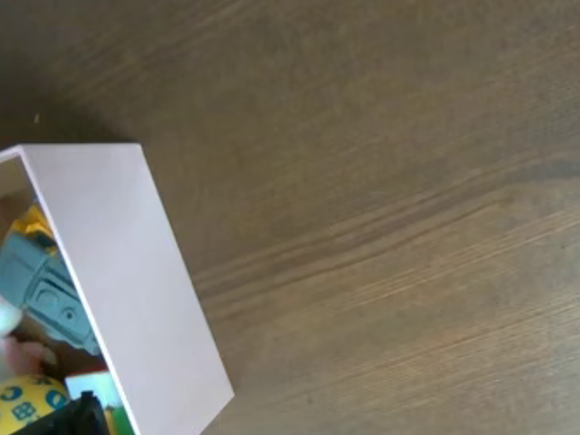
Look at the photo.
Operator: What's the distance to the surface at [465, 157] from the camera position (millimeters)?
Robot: 333 millimeters
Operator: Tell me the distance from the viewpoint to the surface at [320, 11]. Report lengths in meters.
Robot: 0.349 meters
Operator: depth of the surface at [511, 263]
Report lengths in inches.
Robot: 13.1 inches
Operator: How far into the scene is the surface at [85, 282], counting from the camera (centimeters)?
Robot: 30.3 centimeters
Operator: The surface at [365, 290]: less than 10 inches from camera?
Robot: no
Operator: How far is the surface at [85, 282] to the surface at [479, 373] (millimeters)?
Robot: 238 millimeters
